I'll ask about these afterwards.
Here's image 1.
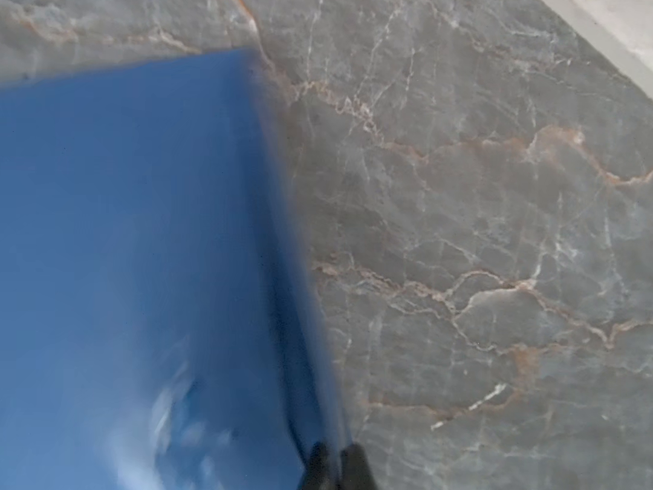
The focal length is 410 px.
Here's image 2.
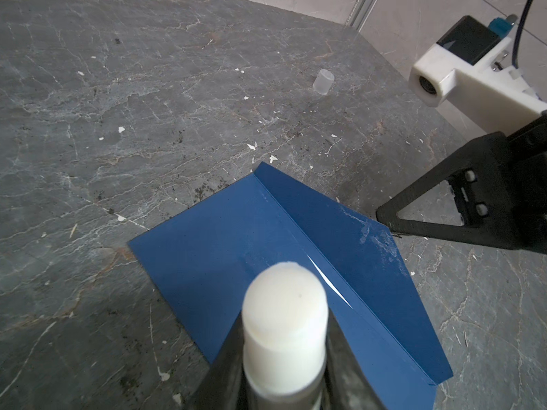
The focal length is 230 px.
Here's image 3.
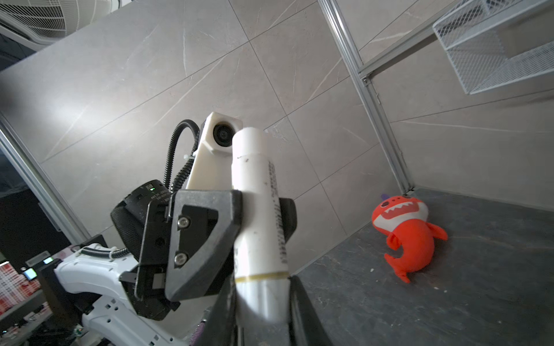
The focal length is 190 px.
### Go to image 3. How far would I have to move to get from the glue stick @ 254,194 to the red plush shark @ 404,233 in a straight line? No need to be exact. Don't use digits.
Twenty inches.

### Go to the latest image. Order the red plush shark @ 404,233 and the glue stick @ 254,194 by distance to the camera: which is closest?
The glue stick.

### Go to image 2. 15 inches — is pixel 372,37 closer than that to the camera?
No.

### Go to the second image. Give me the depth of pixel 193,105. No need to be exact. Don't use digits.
Nine inches.

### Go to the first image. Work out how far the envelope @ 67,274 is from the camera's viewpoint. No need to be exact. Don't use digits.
Four inches.

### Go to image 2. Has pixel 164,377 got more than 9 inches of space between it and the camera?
No.

